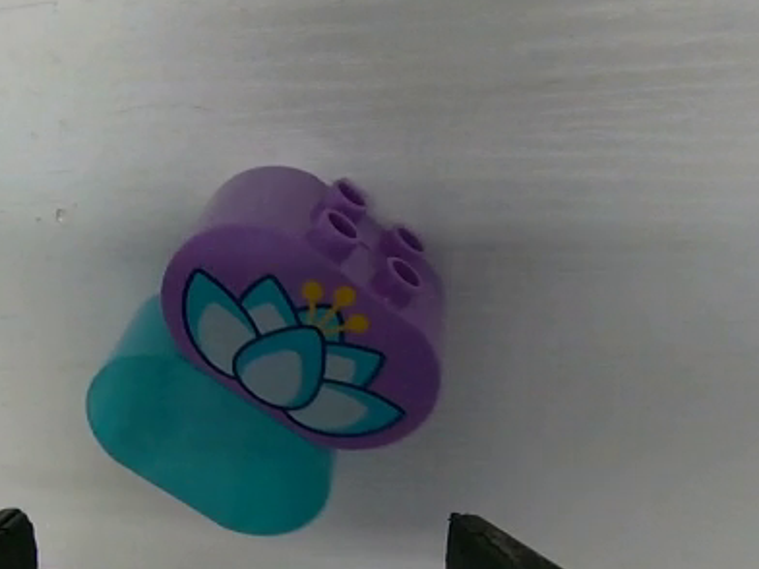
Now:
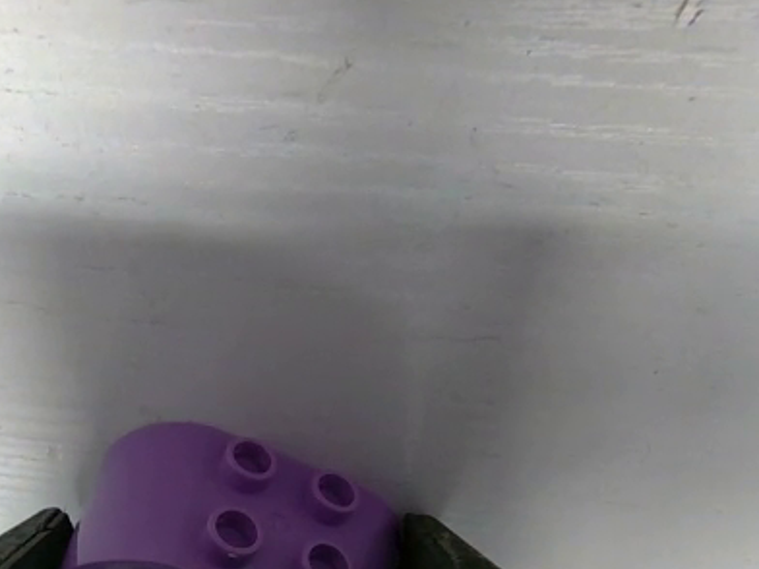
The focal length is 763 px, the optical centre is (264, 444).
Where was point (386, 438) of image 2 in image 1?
[477, 199]
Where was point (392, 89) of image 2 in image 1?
out of view
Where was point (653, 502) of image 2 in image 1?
[713, 236]
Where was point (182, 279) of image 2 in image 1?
[311, 60]
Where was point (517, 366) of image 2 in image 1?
[583, 105]
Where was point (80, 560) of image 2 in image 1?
moved
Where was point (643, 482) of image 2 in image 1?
[702, 215]
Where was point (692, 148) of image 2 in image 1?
out of view
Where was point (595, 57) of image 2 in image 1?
out of view
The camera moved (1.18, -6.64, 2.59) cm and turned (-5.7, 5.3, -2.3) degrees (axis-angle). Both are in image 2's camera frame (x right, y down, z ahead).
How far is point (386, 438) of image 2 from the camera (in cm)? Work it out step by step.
Same point in image 1: (477, 199)
Lens distortion: small
With the camera's turn undone = (477, 199) rotated by (5.7, -5.3, 2.3) degrees = (420, 126)
Disparity in y = 126 - 438 = -312 px
Pixels from centre = 126 - 444 = -318 px
Depth = (focal length × move down - pixels from centre × move ahead) / disparity = (763 × (-6.64) - (-318) × 2.59) / (-312) = (-5066.32 - (-823.62)) / (-312) = -4242.7 / (-312) = 13.6 cm
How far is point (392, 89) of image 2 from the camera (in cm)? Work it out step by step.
Same point in image 1: out of view, so can't triangulate
Depth ≈ 9.4 cm
